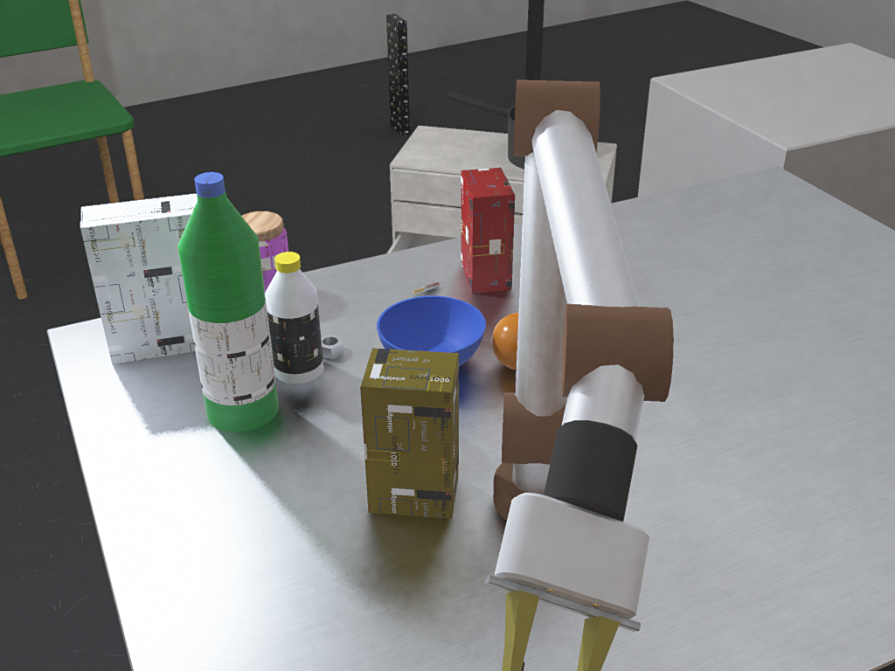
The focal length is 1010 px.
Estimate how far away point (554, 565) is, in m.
0.695
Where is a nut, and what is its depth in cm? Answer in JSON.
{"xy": [332, 346], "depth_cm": 133.8}
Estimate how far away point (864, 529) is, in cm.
107.4
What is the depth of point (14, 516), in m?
2.171
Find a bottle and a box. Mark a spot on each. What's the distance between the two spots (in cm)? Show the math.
Bottle: pixel (227, 311), depth ≈ 112.3 cm
Box: pixel (411, 432), depth ≈ 102.9 cm
Offset across the image ≈ 24.2 cm
Depth offset = 112.3 − 102.9 = 9.4 cm
Distance = √(offset across the image² + depth offset²) = √(24.2² + 9.4²) = 26.0 cm
